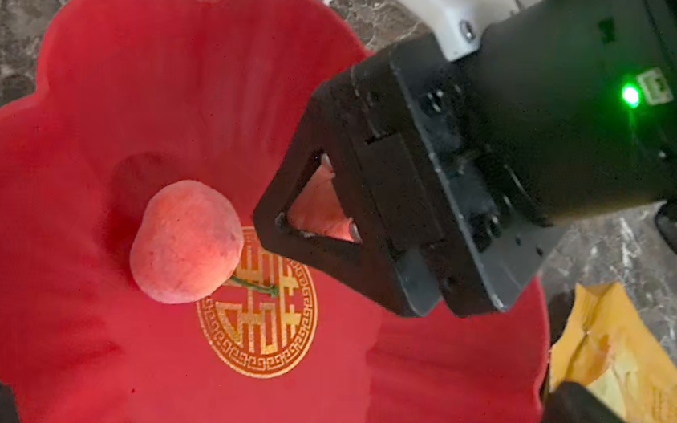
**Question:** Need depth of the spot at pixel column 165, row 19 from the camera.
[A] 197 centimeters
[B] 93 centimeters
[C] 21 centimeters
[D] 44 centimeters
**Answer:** C

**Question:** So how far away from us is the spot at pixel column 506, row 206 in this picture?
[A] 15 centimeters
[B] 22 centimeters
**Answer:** A

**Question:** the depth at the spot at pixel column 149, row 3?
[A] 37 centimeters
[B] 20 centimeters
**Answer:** B

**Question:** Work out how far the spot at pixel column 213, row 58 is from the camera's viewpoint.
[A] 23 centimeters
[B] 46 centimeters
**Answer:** A

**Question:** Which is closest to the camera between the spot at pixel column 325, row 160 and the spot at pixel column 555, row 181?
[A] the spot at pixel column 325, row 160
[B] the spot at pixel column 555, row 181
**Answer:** B

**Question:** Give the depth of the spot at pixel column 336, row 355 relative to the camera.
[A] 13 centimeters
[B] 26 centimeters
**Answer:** B

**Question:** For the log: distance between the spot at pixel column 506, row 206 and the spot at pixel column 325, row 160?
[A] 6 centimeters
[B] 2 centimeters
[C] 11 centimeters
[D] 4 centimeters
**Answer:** A

